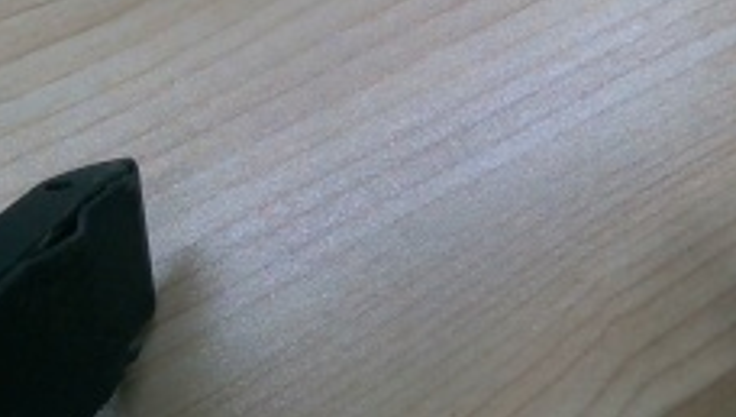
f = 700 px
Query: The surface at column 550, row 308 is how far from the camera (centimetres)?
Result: 9.9 centimetres or so.
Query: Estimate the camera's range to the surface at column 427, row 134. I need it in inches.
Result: Somewhere near 4.3 inches.
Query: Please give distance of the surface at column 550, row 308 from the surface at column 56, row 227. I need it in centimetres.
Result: Around 6.4 centimetres, point to point.
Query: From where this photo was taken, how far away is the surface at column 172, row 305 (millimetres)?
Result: Close to 101 millimetres.
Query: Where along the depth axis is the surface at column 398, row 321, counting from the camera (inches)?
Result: Approximately 3.9 inches.
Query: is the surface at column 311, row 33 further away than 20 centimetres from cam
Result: No.
